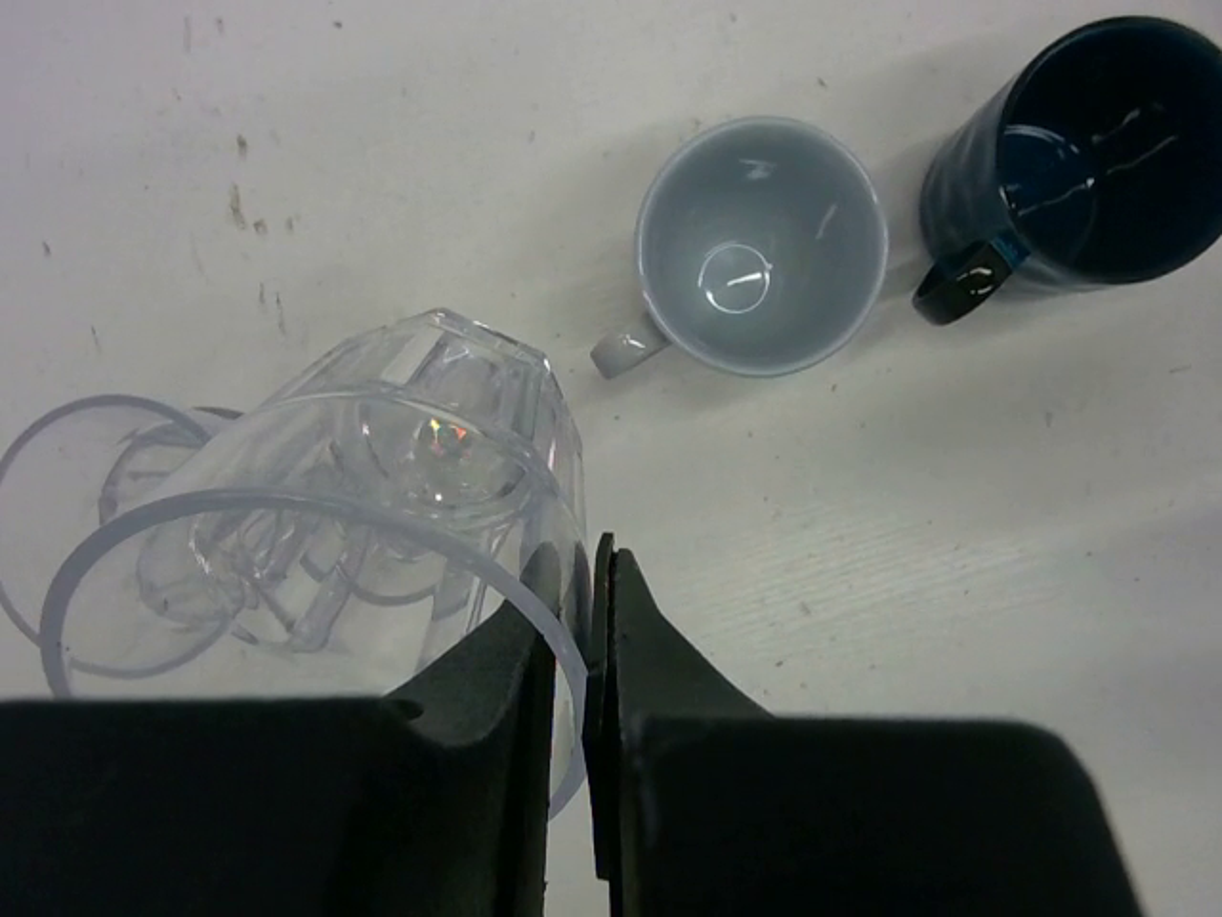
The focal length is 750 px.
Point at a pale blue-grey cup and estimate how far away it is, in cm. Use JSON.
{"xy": [760, 224], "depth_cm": 29.9}
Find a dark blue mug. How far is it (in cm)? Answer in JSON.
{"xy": [1079, 182], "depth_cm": 32.0}
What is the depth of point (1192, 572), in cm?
34.9
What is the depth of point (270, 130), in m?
0.338
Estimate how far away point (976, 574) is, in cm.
35.2
